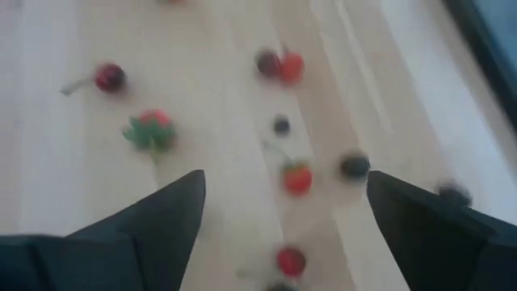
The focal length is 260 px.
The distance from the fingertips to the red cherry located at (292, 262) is 10.9cm.
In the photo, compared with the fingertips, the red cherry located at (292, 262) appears lower.
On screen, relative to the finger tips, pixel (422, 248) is lower.
